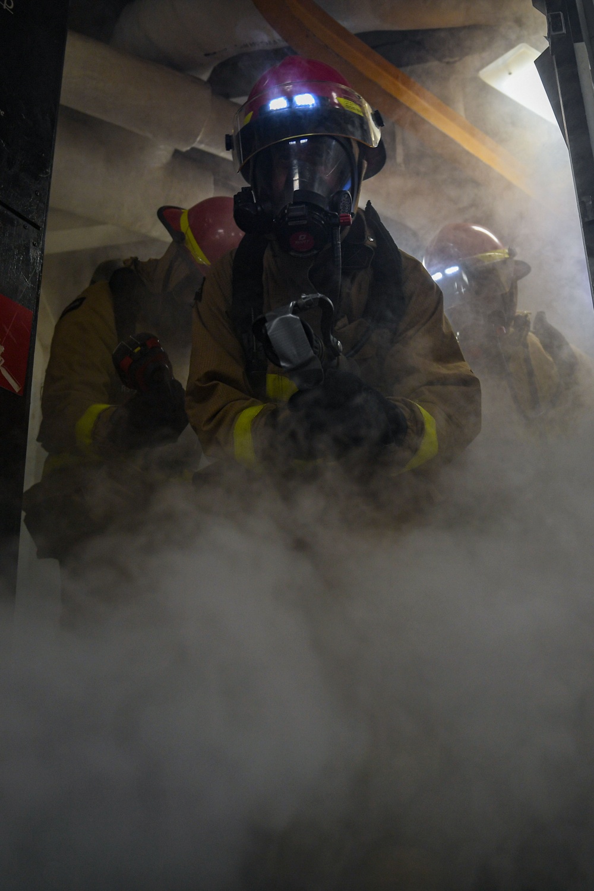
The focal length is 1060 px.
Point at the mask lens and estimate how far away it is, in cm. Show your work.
Location: (302, 170)
Edges: (253, 181), (353, 158)
Size in the image = sqrt((353 - 253)**2 + (181 - 158)**2) = 103 px
Actual size ~ 19.2 cm
Depth = focal length * actual size / size in the image = 1060 * 19.2 / 103 = 197.6 cm
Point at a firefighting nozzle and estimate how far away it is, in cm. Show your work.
Location: (299, 340)
Edges: (286, 304), (317, 386)
Size in the image = sqrt((317 - 286)**2 + (386 - 304)**2) = 88 px
Actual size ~ 13.3 cm
Depth = focal length * actual size / size in the image = 1060 * 13.3 / 88 = 160.2 cm
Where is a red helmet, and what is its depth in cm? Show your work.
Location: (305, 113)
Edges: (239, 110), (379, 117)
Size in the image = sqrt((379 - 239)**2 + (117 - 110)**2) = 140 px
Actual size ~ 26.9 cm
Depth = focal length * actual size / size in the image = 1060 * 26.9 / 140 = 203.7 cm
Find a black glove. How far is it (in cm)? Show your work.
Location: (342, 418)
Edges: (288, 422), (403, 415)
Size in the image = sqrt((403 - 288)**2 + (422 - 415)**2) = 115 px
Actual size ~ 18.1 cm
Depth = focal length * actual size / size in the image = 1060 * 18.1 / 115 = 166.8 cm
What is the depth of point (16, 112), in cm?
175.3
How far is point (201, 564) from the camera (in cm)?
176.5
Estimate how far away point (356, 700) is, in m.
1.609
